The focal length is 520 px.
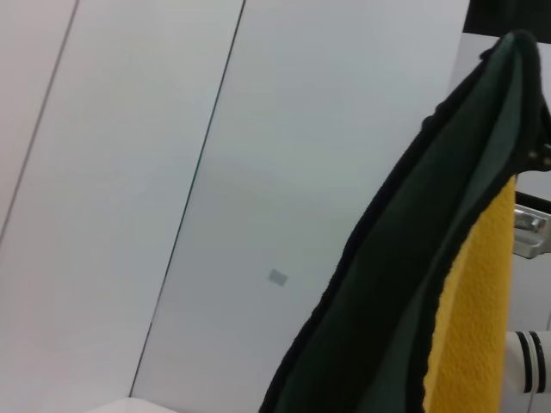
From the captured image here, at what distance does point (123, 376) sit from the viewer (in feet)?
2.742

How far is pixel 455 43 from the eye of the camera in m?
0.918

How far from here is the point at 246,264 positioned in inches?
34.97

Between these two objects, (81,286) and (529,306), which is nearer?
(81,286)

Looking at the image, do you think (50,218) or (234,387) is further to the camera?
(234,387)

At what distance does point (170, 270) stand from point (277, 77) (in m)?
0.388

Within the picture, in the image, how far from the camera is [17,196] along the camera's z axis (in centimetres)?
55.3

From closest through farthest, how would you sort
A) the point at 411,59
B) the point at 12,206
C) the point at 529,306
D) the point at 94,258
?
the point at 12,206, the point at 94,258, the point at 411,59, the point at 529,306

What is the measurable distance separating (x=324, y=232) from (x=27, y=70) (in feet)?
1.702

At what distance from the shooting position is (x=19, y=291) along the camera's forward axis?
584mm

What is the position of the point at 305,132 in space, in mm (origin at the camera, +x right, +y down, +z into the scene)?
(62, -134, 915)

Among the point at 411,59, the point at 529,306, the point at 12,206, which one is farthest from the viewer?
the point at 529,306

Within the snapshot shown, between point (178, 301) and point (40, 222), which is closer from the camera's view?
point (40, 222)

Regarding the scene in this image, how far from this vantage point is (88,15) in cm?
60.0

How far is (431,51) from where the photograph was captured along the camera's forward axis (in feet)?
3.005

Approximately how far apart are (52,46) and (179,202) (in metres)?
0.384

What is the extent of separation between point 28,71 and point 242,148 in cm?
43.9

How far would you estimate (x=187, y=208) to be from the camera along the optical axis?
91.2cm

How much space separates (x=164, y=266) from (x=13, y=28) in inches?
18.87

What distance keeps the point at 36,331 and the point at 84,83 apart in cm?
29.8

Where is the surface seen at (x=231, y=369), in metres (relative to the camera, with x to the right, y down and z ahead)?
(-0.063, 0.263, 0.861)

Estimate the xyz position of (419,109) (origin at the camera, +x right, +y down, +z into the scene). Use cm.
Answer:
(25.6, -16.9, 90.0)

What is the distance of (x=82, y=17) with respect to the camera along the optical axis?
591 mm
